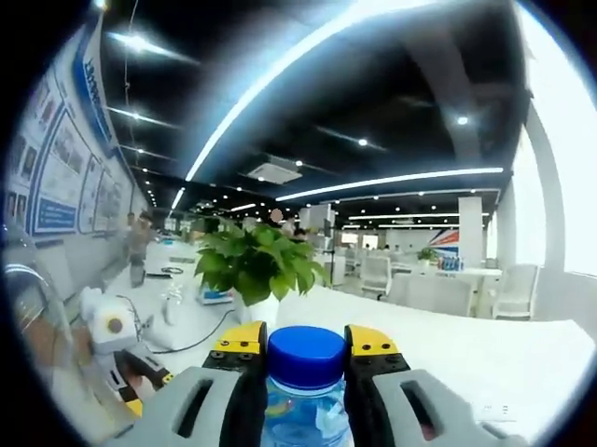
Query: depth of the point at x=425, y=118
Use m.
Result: 2.05 m
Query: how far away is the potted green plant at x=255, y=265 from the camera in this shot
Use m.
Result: 0.46 m
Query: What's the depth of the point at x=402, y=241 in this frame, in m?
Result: 4.61 m
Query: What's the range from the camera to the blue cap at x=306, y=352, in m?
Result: 0.07 m
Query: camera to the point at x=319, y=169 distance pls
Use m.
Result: 3.92 m
